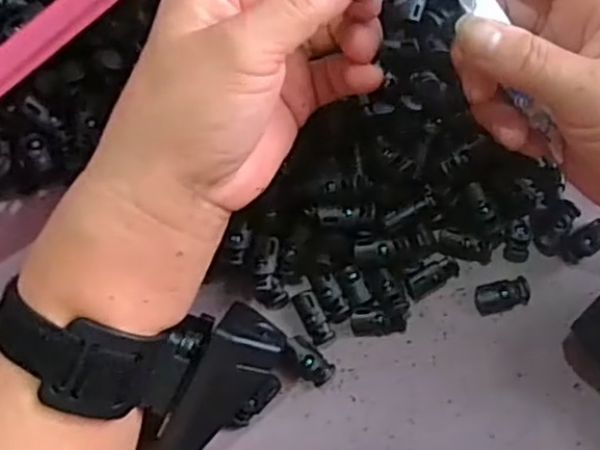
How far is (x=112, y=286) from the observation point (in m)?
0.265

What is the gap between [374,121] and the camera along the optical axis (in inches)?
12.67

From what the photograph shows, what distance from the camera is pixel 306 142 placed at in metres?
0.328

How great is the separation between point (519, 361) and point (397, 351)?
0.062 metres

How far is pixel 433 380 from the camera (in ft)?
1.082

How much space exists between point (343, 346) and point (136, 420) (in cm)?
9.8

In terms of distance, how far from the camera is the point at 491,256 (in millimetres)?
333

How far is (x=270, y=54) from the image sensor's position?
0.243m

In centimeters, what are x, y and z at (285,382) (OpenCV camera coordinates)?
(-0.5, 7.9, 33.8)

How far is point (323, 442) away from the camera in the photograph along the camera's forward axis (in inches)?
13.10

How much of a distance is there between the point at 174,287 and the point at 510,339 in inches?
6.50

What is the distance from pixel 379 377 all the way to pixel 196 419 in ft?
0.292

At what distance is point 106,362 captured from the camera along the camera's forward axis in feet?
0.892

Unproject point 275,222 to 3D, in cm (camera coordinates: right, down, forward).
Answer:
(-0.9, -0.1, 32.9)

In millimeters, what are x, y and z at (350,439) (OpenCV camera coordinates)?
(27, 107, 331)

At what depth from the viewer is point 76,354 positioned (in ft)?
0.879
